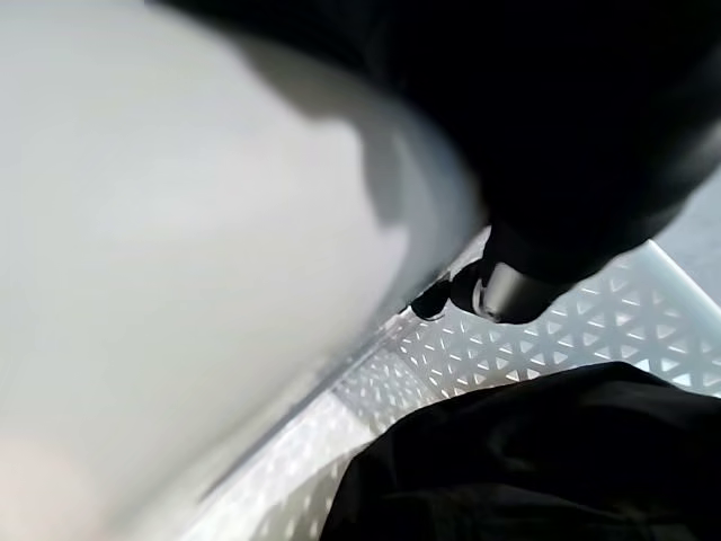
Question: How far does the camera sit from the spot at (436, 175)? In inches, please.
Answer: 2.6 in

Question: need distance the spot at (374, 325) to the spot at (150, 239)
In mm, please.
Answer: 43 mm

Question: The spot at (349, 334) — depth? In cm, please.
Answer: 7.0 cm

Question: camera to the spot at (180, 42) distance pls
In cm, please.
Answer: 4.2 cm

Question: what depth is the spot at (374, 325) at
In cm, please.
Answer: 7.4 cm

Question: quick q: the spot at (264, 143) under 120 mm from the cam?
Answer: Yes

